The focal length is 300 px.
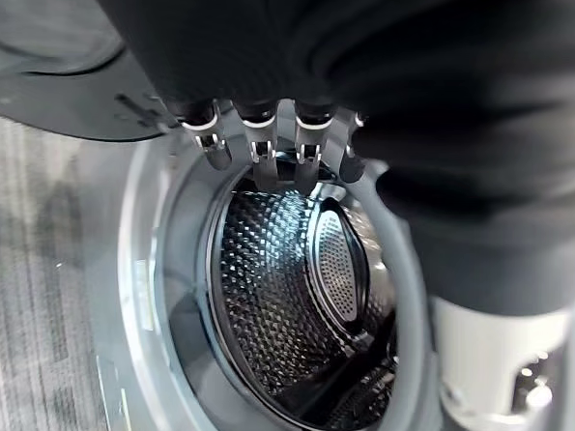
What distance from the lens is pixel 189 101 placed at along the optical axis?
9.3cm

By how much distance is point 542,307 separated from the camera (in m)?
0.07

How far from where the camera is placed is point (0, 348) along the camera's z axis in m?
0.44

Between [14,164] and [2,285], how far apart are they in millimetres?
183

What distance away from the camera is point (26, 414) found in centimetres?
44.9

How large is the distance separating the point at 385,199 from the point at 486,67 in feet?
0.13

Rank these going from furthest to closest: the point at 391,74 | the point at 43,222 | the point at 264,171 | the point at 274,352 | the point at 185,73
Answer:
the point at 274,352, the point at 43,222, the point at 264,171, the point at 185,73, the point at 391,74

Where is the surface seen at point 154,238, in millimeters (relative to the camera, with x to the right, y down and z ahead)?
(-166, 29, 382)

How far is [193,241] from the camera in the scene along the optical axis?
1.312 ft

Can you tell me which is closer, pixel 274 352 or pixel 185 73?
pixel 185 73

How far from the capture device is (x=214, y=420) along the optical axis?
0.35 meters

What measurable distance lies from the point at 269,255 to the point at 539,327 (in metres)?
0.61

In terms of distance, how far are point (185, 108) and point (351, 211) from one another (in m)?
0.58

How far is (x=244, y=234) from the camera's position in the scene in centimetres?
63.6

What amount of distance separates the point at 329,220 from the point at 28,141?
55.1 centimetres

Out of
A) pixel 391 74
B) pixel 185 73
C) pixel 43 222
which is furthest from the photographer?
pixel 43 222

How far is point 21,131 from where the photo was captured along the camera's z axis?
0.49 m

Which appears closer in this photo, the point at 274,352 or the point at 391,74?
the point at 391,74

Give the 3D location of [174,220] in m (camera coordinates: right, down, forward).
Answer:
(-0.137, 0.007, 0.370)

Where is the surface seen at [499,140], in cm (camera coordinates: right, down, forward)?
(3.5, -1.2, 5.1)

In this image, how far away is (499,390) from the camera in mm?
84

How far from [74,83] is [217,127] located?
18.0cm
